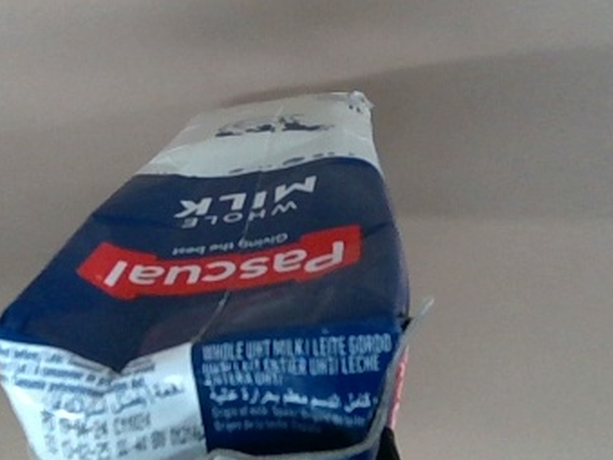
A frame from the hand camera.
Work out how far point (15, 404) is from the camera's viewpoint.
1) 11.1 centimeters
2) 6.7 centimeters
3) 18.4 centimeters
1) 11.1 centimeters
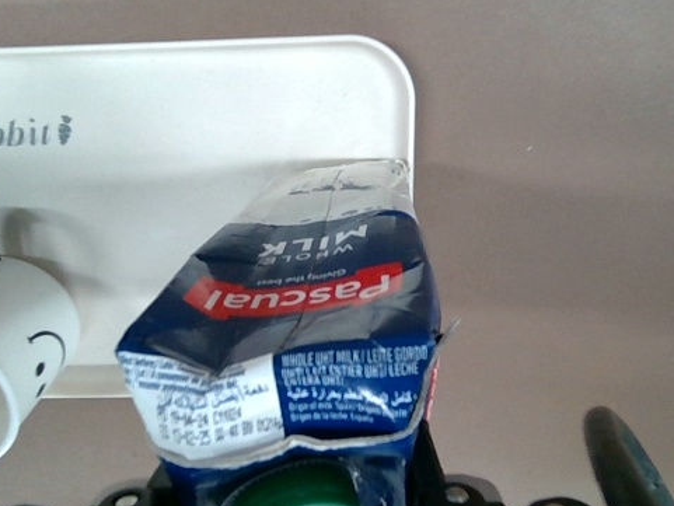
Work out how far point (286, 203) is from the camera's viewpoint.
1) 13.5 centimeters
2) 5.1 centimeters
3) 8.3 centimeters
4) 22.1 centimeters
4) 22.1 centimeters
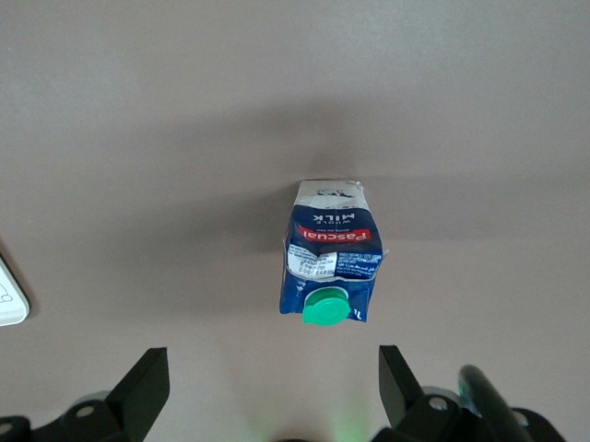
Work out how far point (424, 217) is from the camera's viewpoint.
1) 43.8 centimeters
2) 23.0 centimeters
1) 43.8 centimeters
